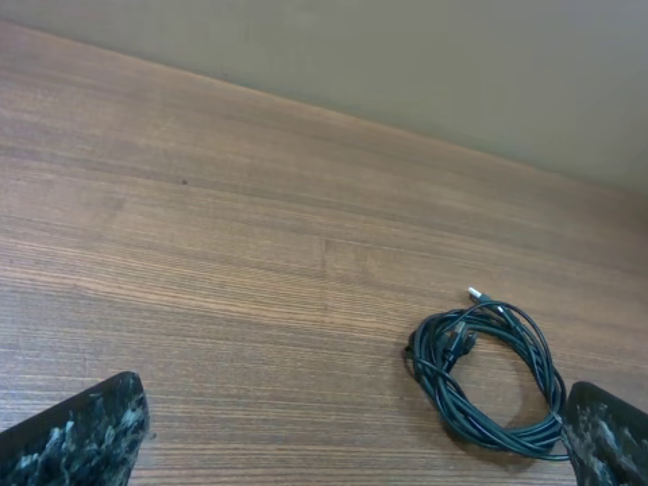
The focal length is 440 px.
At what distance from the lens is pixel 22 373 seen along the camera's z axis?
23.8 cm

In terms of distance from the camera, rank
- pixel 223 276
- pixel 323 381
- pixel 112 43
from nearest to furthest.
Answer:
pixel 323 381, pixel 223 276, pixel 112 43

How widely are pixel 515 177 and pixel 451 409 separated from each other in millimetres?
443

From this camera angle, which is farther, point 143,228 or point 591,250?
point 591,250

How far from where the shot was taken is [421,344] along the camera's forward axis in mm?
305

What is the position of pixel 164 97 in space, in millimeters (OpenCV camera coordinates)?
(-175, -160, 499)

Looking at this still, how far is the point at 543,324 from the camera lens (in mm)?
381

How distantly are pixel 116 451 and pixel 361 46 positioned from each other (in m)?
0.566

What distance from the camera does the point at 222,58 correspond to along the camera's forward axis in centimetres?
57.1

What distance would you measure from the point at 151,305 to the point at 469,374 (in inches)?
8.88

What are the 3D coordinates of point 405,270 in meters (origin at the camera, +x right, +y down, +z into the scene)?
(0.073, 0.025, 0.386)

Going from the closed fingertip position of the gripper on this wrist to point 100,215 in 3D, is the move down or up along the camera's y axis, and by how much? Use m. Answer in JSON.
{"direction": "up", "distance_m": 0.054}

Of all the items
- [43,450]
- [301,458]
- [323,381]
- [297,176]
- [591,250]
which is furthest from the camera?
[591,250]

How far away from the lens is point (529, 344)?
1.115ft

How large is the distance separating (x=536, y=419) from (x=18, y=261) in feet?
1.186

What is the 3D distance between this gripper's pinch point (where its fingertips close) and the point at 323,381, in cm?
19.3

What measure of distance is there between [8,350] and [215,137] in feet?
0.927

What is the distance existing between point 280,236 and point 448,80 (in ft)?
1.227

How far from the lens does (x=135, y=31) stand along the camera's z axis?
54.9 centimetres

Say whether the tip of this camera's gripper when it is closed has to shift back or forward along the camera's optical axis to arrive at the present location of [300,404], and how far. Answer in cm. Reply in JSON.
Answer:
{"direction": "forward", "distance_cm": 16.9}

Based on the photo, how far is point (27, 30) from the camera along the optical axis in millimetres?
528

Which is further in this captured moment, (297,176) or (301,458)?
(297,176)

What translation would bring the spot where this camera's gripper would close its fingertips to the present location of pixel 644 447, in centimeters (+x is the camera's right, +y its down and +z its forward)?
(4.4, -0.1, -2.9)

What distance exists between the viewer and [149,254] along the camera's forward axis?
32.2 centimetres

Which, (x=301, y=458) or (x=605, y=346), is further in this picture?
(x=605, y=346)

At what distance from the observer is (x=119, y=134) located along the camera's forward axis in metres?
0.423

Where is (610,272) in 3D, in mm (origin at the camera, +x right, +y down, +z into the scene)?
(338, 34, 486)
